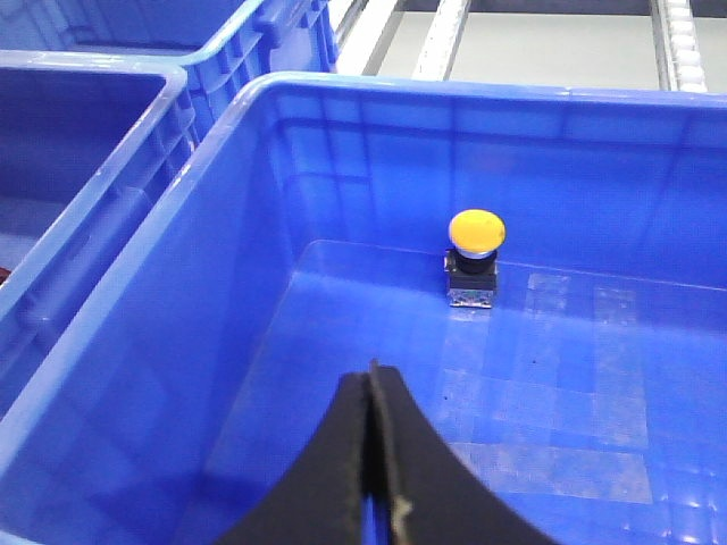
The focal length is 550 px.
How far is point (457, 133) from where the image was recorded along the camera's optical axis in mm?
362

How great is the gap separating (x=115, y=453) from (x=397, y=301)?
22.5cm

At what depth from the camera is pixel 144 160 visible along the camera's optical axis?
1.147 feet

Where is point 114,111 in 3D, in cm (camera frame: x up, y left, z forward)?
(11.4, 19.4, 42.9)

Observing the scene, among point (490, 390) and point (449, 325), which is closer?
point (490, 390)

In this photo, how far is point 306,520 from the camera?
0.066 m

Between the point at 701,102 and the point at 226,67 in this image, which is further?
the point at 226,67

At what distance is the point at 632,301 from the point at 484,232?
12.9 centimetres

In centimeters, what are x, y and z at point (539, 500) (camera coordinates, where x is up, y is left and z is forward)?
(-14.1, -10.1, 33.1)

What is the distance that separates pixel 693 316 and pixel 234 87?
38.3 cm

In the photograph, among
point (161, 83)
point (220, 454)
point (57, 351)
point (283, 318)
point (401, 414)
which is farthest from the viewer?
point (283, 318)

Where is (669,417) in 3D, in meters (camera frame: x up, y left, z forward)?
(-0.097, -0.188, 0.350)

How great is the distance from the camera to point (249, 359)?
15.75 inches

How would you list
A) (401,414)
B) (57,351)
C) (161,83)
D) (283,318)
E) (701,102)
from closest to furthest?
(401,414) < (57,351) < (701,102) < (161,83) < (283,318)

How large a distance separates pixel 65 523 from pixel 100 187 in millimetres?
169

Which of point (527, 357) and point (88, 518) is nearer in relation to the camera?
point (88, 518)

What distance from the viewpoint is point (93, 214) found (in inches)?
12.17

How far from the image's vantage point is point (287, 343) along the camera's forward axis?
416 millimetres

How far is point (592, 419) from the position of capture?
355 millimetres

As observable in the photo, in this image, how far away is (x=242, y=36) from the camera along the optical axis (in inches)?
17.76

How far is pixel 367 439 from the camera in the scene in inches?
3.57

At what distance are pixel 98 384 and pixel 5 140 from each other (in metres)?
0.345

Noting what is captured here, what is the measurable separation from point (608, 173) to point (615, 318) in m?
0.110
